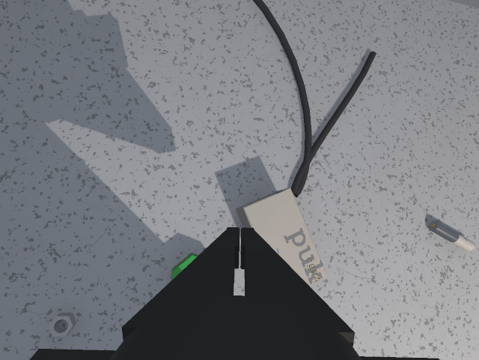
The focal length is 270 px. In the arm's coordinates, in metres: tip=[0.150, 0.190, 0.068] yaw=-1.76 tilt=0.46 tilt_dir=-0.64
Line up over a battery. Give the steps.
Battery: pixel (451, 235)
Going straight down, the gripper lands at: (222, 232)
Offset right in the image ≈ 0.214 m
Offset up in the image ≈ -0.001 m
Image right, in the arm's axes = (cos(yaw), sin(yaw)) = (cos(-1.76), sin(-1.76)) = (-0.188, -0.982)
Image up, in the arm's axes = (-sin(yaw), cos(yaw)) = (0.982, -0.188)
Move = offset right × image right + offset up × image up = 0.214 × (-0.188, -0.982) + (-0.001) × (0.982, -0.188) = (-0.041, -0.210) m
New position = tip + move = (0.150, 0.190) + (-0.041, -0.210) = (0.109, -0.020) m
Length of the move = √((-0.041)² + (-0.210)²) = 0.214 m
Lined up to begin with (within 0.02 m)? 0.214 ≥ 0.02, so no
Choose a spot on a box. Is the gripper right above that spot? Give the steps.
Box: pixel (284, 232)
Going straight down, the gripper lands at: (222, 232)
Offset right in the image ≈ 0.041 m
Offset up in the image ≈ 0.002 m
Image right, in the arm's axes = (cos(yaw), sin(yaw)) = (cos(-1.76), sin(-1.76)) = (-0.188, -0.982)
Image up, in the arm's axes = (-sin(yaw), cos(yaw)) = (0.982, -0.188)
Move = offset right × image right + offset up × image up = 0.041 × (-0.188, -0.982) + 0.002 × (0.982, -0.188) = (-0.006, -0.041) m
New position = tip + move = (0.150, 0.190) + (-0.006, -0.041) = (0.144, 0.149) m
Length of the move = √((-0.006)² + (-0.041)²) = 0.041 m
Lined up (within 0.02 m)? 0.041 ≥ 0.02, so no
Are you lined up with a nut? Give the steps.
Nut: pixel (60, 331)
Going straight down, the gripper lands at: (222, 232)
Offset right in the image ≈ -0.109 m
Offset up in the image ≈ -0.067 m
Image right, in the arm's axes = (cos(yaw), sin(yaw)) = (cos(-1.76), sin(-1.76)) = (-0.188, -0.982)
Image up, in the arm's axes = (-sin(yaw), cos(yaw)) = (0.982, -0.188)
Move = offset right × image right + offset up × image up = -0.109 × (-0.188, -0.982) + (-0.067) × (0.982, -0.188) = (-0.045, 0.120) m
New position = tip + move = (0.150, 0.190) + (-0.045, 0.120) = (0.105, 0.310) m
Length of the move = √((-0.045)² + 0.120²) = 0.128 m
Lined up (within 0.02 m)? 0.128 ≥ 0.02, so no
